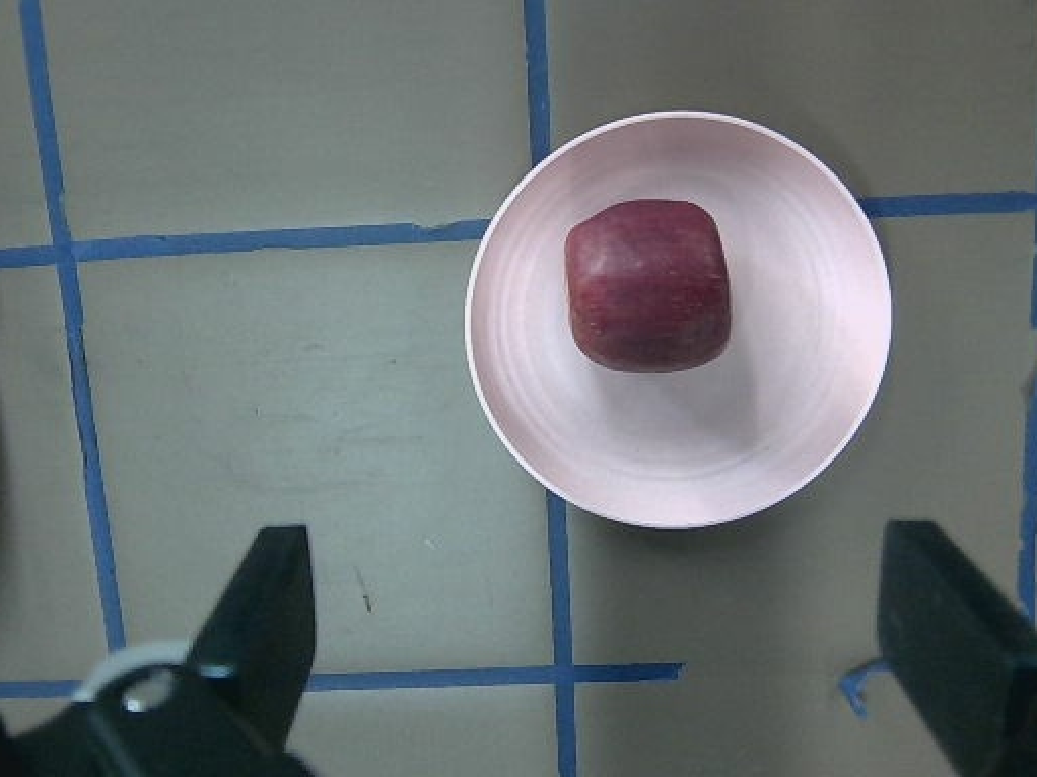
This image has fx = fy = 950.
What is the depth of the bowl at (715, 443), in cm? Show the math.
Physical size ≈ 19.6 cm
Edges: (465, 320), (889, 320)
Size in pixels = 889 - 465 = 424 px
Depth = focal length × physical size / size in pixels = 950 × 19.6 / 424 = 43.9 cm
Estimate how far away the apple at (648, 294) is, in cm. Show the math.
Physical size ≈ 7.4 cm
Edges: (640, 199), (655, 373)
Size in pixels = √((655 - 640)² + (373 - 199)²) = 175 px
Depth = focal length × physical size / size in pixels = 950 × 7.4 / 175 = 40.2 cm
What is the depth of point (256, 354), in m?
0.477
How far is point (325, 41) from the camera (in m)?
0.449
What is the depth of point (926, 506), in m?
0.482
